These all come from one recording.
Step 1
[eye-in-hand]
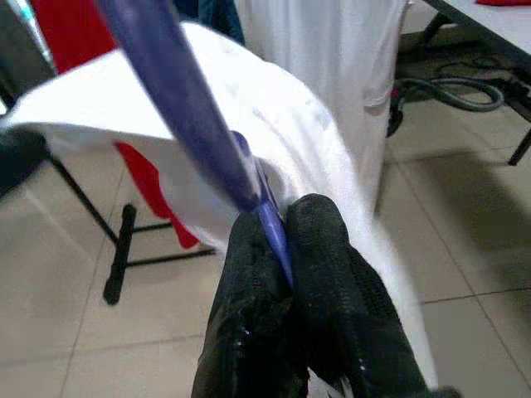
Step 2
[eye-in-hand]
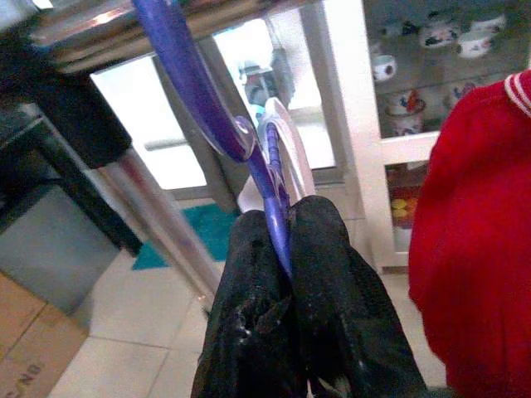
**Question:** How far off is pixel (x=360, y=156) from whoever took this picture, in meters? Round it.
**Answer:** ~0.70 metres

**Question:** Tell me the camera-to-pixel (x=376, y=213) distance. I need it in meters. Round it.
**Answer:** ~0.81 metres

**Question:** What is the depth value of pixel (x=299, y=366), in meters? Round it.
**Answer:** ~0.06 metres

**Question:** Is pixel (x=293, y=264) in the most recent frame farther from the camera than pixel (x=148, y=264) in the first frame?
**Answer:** nope

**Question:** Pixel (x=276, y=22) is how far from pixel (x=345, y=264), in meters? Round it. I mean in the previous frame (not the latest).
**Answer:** ~0.66 metres

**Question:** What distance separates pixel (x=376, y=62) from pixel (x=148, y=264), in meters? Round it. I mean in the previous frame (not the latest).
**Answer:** ~0.77 metres

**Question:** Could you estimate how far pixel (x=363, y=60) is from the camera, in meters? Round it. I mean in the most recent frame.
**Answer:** ~0.59 metres

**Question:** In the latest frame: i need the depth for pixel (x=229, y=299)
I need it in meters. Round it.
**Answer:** ~0.06 metres

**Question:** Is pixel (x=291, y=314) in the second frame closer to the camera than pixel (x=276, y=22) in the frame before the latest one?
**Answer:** yep

